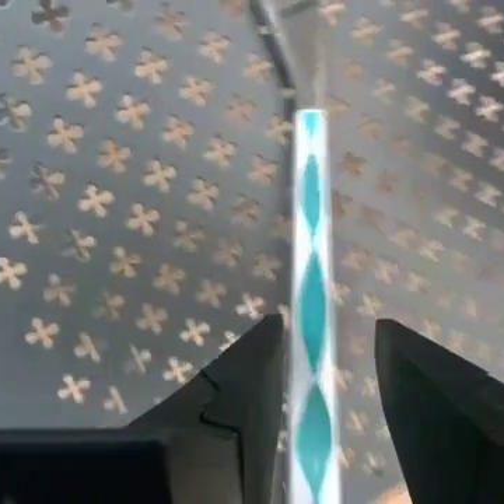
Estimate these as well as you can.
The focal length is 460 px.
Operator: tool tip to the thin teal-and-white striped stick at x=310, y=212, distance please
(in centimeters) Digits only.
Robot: 3.2
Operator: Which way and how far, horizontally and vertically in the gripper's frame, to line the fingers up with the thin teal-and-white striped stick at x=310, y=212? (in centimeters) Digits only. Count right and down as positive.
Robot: -0.5, -2.6
